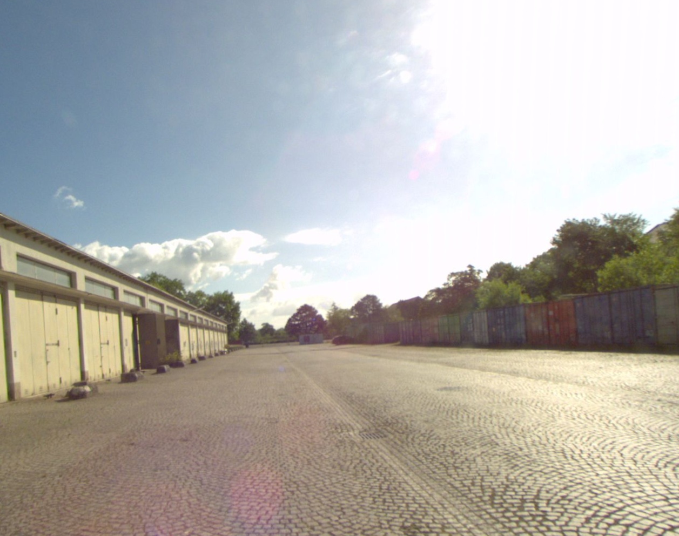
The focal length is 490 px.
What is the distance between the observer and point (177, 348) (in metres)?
37.4

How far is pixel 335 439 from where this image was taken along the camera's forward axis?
848 cm

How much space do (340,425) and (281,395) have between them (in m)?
4.77

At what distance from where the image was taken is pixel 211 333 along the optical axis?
6693cm

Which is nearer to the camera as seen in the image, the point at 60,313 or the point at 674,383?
the point at 674,383

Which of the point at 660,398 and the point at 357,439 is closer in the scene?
the point at 357,439

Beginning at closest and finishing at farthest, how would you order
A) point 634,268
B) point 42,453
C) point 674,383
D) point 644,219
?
point 42,453 → point 674,383 → point 634,268 → point 644,219

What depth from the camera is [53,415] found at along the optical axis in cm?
1178

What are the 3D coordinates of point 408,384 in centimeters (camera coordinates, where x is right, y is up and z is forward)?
(215, -383, 1573)

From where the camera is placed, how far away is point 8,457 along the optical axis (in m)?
7.10

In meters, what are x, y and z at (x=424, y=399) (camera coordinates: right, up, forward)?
(2.08, -3.33, 12.08)

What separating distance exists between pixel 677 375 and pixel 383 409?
27.3 ft

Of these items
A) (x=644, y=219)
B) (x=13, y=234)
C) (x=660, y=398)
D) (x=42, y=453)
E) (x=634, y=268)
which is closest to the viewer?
(x=42, y=453)

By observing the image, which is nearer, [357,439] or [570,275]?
[357,439]

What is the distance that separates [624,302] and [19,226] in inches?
958

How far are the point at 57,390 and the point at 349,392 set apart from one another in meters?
11.2

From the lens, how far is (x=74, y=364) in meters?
19.1

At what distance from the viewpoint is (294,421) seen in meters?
9.91

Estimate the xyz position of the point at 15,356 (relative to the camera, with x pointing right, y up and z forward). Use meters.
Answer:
(-10.26, -2.80, 14.54)

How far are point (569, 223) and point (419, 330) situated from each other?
76.7 feet

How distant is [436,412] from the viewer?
401 inches

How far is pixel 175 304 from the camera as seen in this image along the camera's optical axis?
42031 millimetres

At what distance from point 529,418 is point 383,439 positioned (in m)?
2.72
